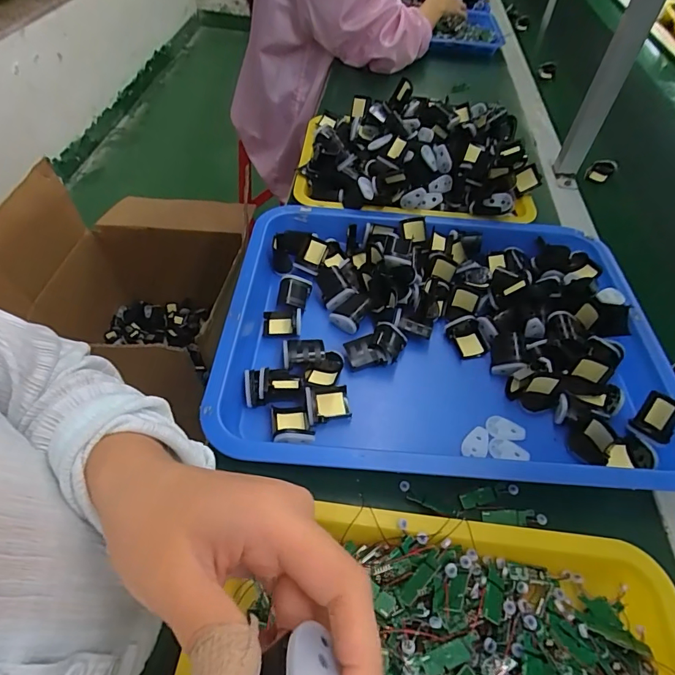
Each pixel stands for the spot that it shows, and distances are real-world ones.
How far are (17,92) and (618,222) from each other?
81.84 inches

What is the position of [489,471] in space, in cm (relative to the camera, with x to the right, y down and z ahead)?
(12.1, 10.7, 34.3)

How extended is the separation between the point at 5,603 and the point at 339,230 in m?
0.466

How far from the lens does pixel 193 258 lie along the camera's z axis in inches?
46.98

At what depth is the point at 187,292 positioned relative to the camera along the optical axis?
50.41 inches

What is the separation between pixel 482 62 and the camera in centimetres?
101.2

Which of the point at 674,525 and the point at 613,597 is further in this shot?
the point at 674,525

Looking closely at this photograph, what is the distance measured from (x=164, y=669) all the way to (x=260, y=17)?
4.057ft

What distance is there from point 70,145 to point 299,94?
1.406 m

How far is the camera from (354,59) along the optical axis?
3.180 feet

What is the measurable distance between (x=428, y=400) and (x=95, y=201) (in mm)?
2221

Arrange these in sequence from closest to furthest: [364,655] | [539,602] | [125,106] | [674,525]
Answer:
[364,655]
[539,602]
[674,525]
[125,106]

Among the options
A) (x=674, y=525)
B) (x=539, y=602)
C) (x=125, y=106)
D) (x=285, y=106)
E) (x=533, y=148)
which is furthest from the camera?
(x=125, y=106)

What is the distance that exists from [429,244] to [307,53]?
0.741m

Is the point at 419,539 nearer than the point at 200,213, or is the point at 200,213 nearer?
the point at 419,539

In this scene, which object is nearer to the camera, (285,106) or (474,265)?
(474,265)

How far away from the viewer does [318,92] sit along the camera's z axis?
104.1 cm

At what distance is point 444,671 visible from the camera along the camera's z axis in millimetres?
262

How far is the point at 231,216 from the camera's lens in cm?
115.7

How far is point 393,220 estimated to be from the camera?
1.794 feet

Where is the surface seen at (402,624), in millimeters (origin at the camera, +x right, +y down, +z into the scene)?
(42, 185, 277)

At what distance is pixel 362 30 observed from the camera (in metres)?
0.868

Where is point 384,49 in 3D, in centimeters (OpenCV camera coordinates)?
(9.7, -59.5, 89.1)
